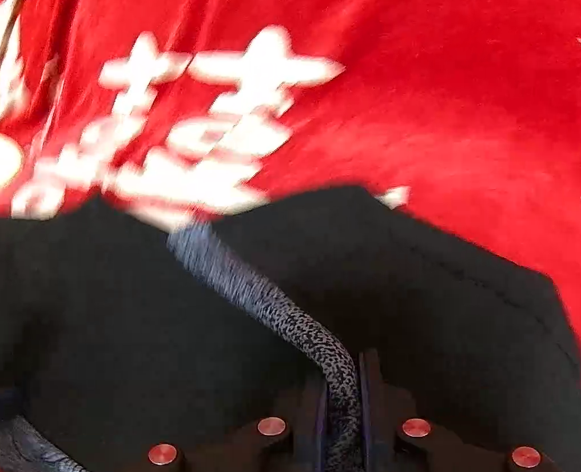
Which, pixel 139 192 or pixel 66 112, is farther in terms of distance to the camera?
pixel 66 112

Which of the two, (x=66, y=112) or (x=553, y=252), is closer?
(x=553, y=252)

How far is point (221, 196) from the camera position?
0.266 meters

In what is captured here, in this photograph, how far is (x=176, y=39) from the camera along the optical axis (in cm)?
39.0

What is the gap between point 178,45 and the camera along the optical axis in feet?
1.290

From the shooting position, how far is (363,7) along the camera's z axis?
0.307m

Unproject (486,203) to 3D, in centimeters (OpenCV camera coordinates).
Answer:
(14.9, -2.7, 24.1)

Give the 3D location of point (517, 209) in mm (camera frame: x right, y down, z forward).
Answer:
(177, -25, 238)

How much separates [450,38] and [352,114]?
0.135 meters

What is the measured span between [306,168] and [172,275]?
137 millimetres

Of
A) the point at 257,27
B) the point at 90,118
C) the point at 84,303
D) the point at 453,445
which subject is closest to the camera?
the point at 453,445

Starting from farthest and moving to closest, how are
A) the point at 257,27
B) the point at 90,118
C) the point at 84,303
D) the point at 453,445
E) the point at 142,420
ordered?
the point at 90,118
the point at 257,27
the point at 84,303
the point at 142,420
the point at 453,445

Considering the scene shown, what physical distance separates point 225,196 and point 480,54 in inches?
11.46

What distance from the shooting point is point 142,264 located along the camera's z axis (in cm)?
21.0

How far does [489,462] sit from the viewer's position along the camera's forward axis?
55mm

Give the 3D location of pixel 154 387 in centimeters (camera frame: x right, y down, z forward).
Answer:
(-7.3, 7.5, 16.1)

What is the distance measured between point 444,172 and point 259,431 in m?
0.253

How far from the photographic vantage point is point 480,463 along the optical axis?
0.055 metres

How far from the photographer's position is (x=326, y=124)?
325mm

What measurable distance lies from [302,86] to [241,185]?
15.8cm

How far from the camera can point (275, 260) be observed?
18.8cm

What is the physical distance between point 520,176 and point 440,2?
0.196m
